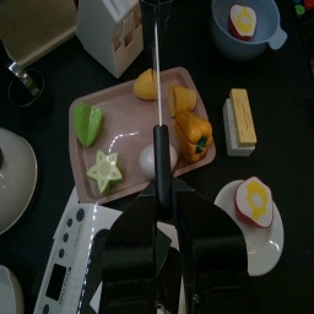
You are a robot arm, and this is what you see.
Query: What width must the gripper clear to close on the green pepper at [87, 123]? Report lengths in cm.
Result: 3.6 cm
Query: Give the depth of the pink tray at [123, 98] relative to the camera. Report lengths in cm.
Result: 29.7 cm
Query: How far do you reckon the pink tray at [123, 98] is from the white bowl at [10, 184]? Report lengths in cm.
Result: 16.9 cm
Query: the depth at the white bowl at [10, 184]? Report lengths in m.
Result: 0.227 m
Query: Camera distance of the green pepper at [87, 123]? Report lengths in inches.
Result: 10.4 in
